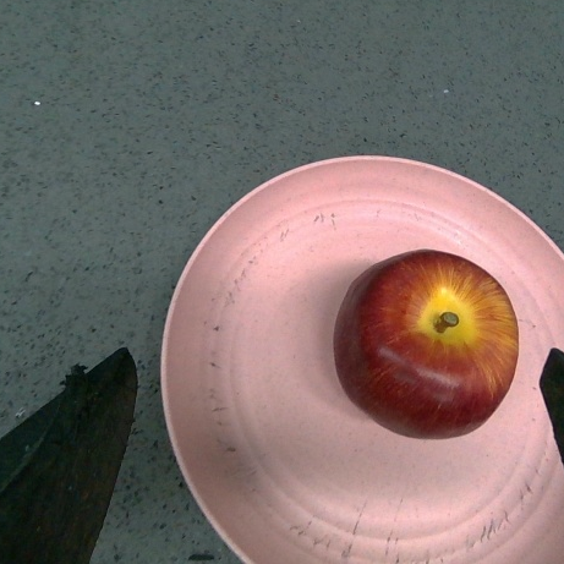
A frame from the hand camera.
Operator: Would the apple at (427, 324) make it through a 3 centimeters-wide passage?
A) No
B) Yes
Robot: A
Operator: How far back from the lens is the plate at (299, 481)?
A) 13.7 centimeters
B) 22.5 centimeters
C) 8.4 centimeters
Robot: B
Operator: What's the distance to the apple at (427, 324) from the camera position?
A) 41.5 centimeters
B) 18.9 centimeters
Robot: B
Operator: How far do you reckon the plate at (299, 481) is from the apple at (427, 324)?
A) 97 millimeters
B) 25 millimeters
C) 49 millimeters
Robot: A
